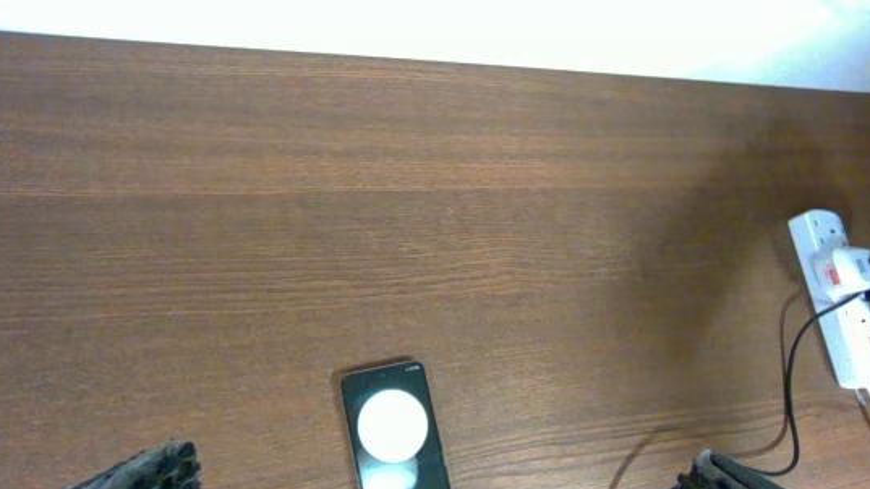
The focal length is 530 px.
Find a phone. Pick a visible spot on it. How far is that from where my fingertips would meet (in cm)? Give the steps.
Where the fingertips would meet: at (446, 478), depth ≈ 9.5 cm
Phone: at (394, 436), depth ≈ 42.0 cm
Ahead = object depth - fingertip depth = 42.0 - 9.5 = 32.5 cm
Right of the fingertips ≈ -4.4 cm
Down from the fingertips ≈ 8.1 cm
Straight-line distance = sqrt(ahead^2 + right^2 + down^2) = sqrt(32.5^2 + (-4.4)^2 + 8.1^2) = 33.8 cm
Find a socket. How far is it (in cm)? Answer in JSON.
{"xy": [859, 353], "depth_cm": 57.4}
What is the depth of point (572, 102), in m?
0.586
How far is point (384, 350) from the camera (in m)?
0.445
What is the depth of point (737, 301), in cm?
57.7
